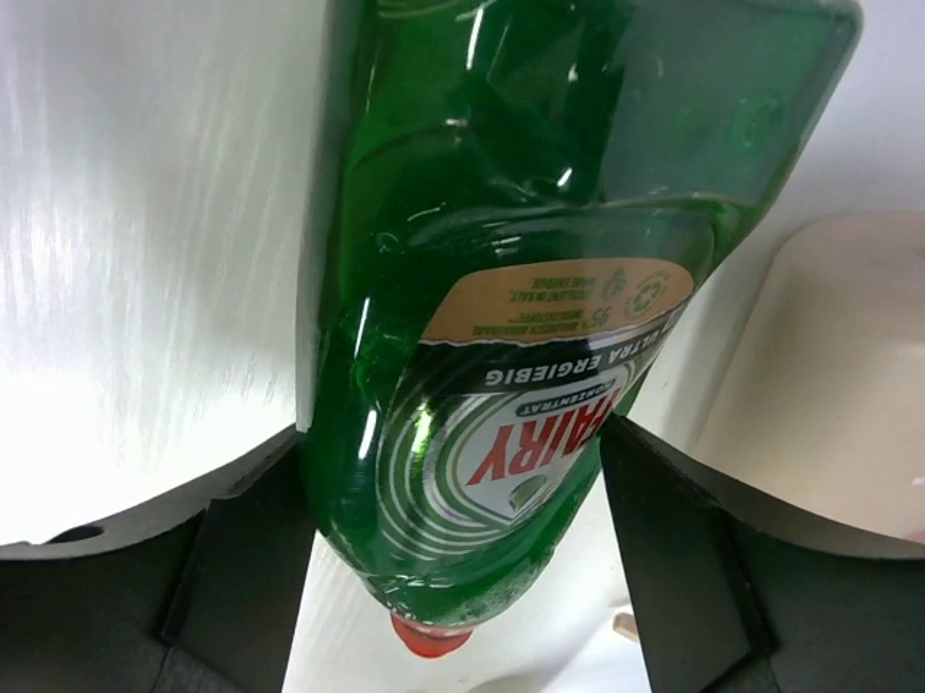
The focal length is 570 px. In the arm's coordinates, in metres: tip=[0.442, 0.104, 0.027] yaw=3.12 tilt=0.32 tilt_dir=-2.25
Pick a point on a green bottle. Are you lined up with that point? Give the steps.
Green bottle: pixel (492, 363)
Spot straight below the gripper: (461, 426)
Error right in the image ≈ 0.000 m
Error up in the image ≈ 0.043 m
Image right, in the arm's axes = (cos(yaw), sin(yaw)) = (cos(3.12), sin(3.12)) = (-1.000, 0.022)
Image up, in the arm's axes = (-sin(yaw), cos(yaw)) = (-0.022, -1.000)
Move = error right · image right + error up · image up = 0.000 · (-1.000, 0.022) + 0.043 · (-0.022, -1.000) = (-0.001, -0.043) m
Target = tip + move = (0.442, 0.104) + (-0.001, -0.043) = (0.441, 0.061) m
Distance to move = √((-0.001)² + (-0.043)²) = 0.043 m
Lined up (within 0.02 m)? 0.043 ≥ 0.02, so no
